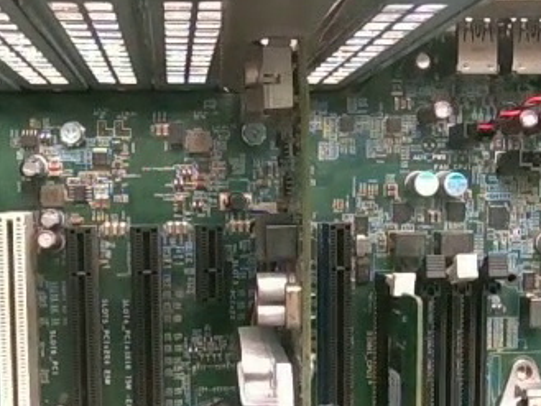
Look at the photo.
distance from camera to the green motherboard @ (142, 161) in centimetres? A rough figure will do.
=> Looking through the camera, the green motherboard @ (142, 161) is about 21 centimetres away.
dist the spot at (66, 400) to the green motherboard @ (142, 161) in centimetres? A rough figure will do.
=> distance from the spot at (66, 400) to the green motherboard @ (142, 161) is roughly 8 centimetres
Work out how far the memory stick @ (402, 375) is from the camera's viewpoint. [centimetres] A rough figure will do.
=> In this image, the depth of the memory stick @ (402, 375) is roughly 20 centimetres.
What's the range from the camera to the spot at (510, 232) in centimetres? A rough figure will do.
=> The estimated depth of the spot at (510, 232) from the camera is 23 centimetres.
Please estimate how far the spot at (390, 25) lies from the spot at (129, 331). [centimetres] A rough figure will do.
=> The vector from the spot at (390, 25) to the spot at (129, 331) has a length of 13 centimetres.
